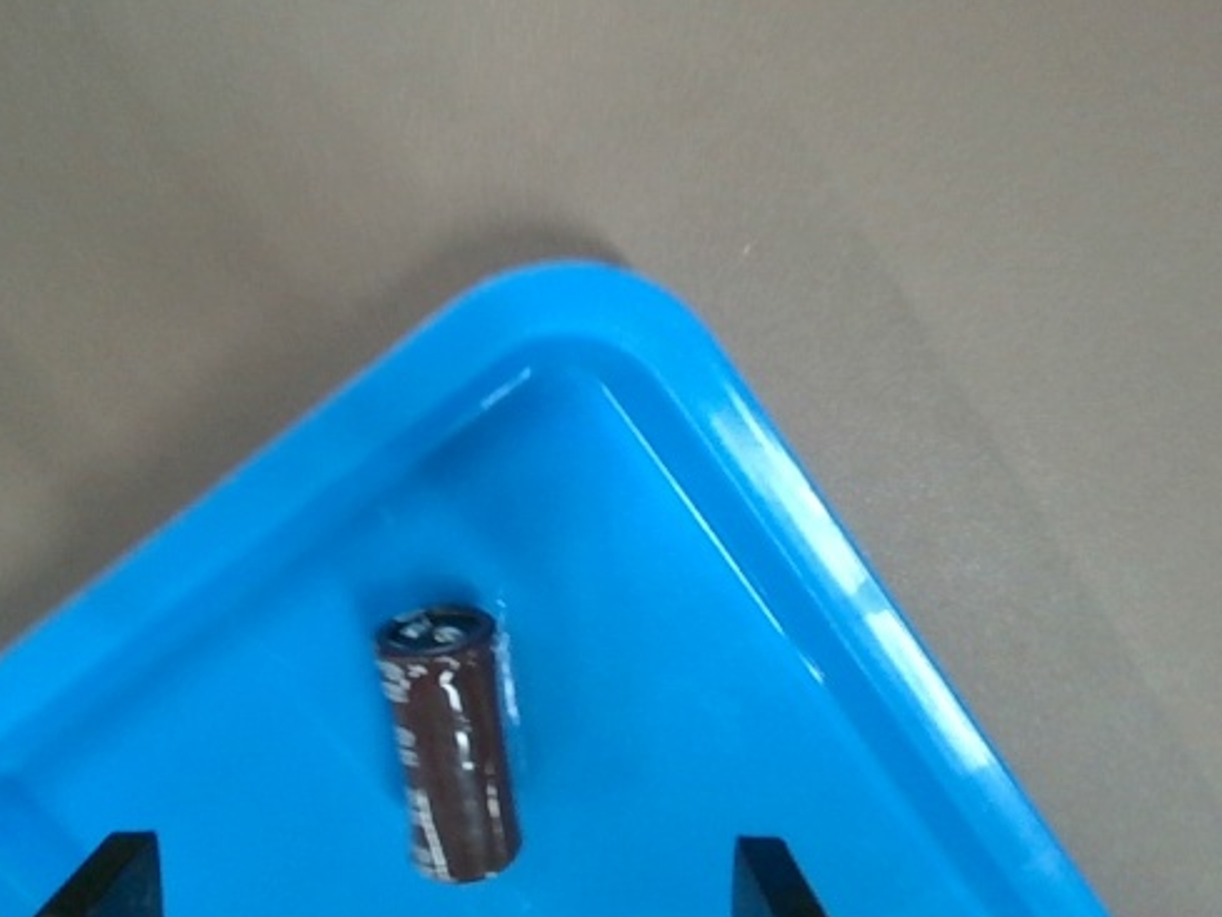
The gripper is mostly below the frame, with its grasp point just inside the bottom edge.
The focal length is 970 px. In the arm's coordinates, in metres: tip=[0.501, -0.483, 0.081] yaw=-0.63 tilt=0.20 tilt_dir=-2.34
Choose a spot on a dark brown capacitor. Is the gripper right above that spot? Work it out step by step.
Dark brown capacitor: at (448, 745)
Where the gripper would land: (469, 721)
Offset right in the picture ≈ -0.004 m
Offset up in the picture ≈ -0.006 m
Picture right, in the arm's axes = (cos(yaw), sin(yaw)) = (cos(-0.63), sin(-0.63)) = (0.808, -0.589)
Picture up, in the arm's axes = (-sin(yaw), cos(yaw)) = (0.589, 0.808)
Move = offset right × picture right + offset up × picture up = -0.004 × (0.808, -0.589) + (-0.006) × (0.589, 0.808) = (-0.007, -0.002) m
Target = tip + move = (0.501, -0.483) + (-0.007, -0.002) = (0.494, -0.485) m
Length of the move = √((-0.007)² + (-0.002)²) = 0.007 m
Lined up (within 0.02 m)? 0.007 < 0.02, so yes
